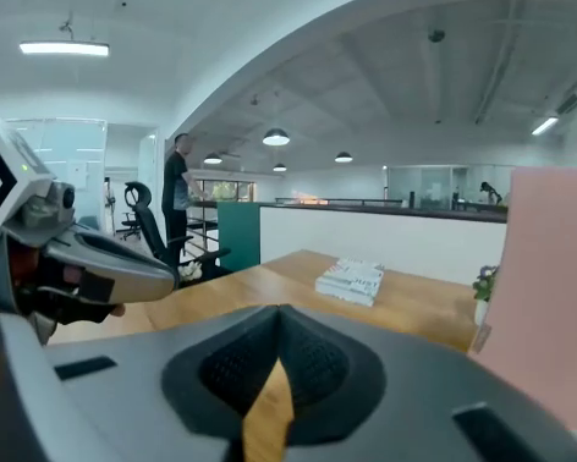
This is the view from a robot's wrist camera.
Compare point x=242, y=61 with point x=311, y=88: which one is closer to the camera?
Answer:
Point x=242, y=61
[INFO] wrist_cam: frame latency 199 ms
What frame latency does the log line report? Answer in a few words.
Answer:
199 ms
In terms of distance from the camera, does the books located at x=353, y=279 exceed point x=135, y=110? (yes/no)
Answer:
No
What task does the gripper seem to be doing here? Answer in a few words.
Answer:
Possibly reaching toward items on a desk
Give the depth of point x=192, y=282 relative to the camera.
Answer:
4.0 feet
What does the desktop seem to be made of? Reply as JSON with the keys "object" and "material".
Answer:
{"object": "desktop", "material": "wood"}
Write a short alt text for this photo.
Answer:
Wrist-camera view of an open office
